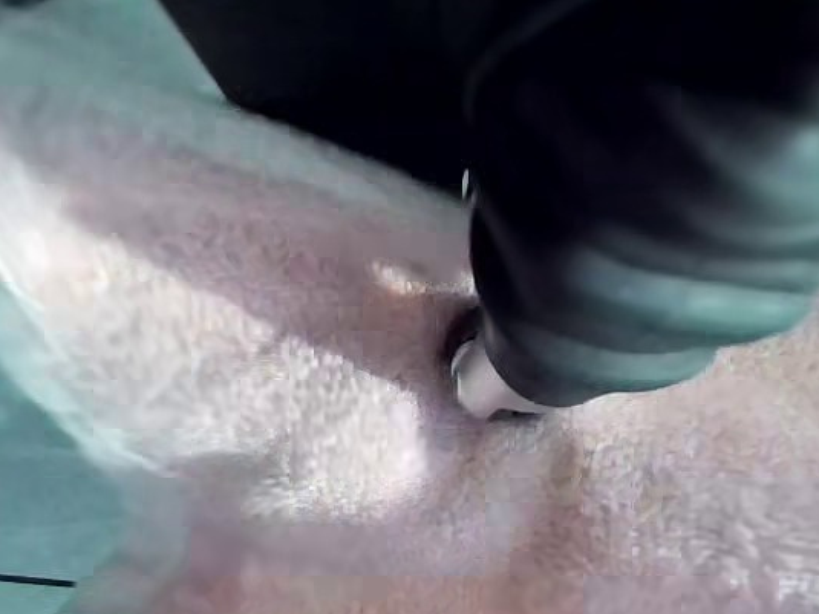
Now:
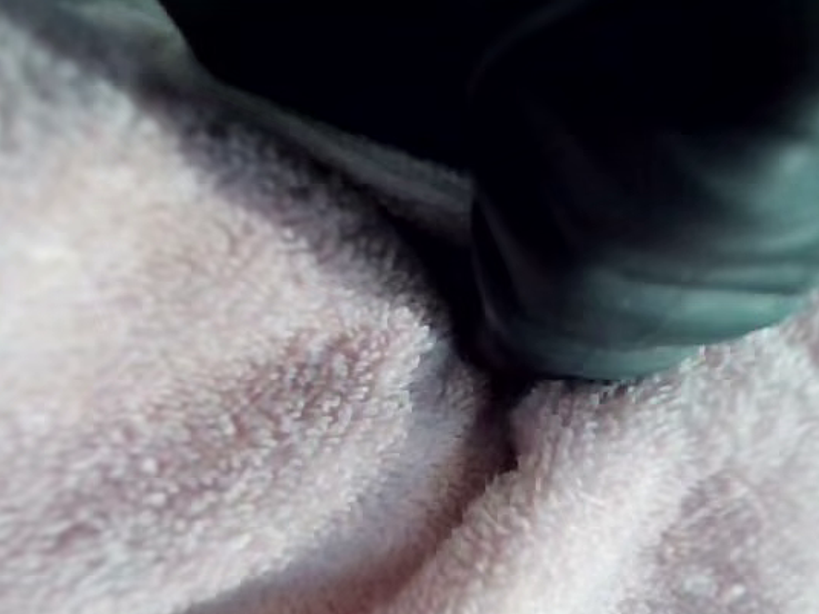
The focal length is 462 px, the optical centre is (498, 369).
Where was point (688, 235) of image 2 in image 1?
on the gripper
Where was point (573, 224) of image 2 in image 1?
on the gripper
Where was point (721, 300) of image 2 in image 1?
moved
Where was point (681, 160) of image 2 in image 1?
on the gripper
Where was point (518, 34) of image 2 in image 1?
on the gripper
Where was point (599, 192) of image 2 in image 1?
on the gripper
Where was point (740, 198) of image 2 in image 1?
on the gripper
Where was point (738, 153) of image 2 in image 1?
on the gripper
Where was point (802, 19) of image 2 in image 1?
on the gripper
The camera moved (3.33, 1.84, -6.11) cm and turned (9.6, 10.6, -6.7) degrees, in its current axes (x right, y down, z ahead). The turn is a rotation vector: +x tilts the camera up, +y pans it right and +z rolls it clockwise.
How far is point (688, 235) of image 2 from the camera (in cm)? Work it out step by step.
In image 1: it moves with the camera, so can't triangulate
Depth by eye ≈ 5.7 cm
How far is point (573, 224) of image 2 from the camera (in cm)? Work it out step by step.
In image 1: it moves with the camera, so can't triangulate
Depth by eye ≈ 6.6 cm
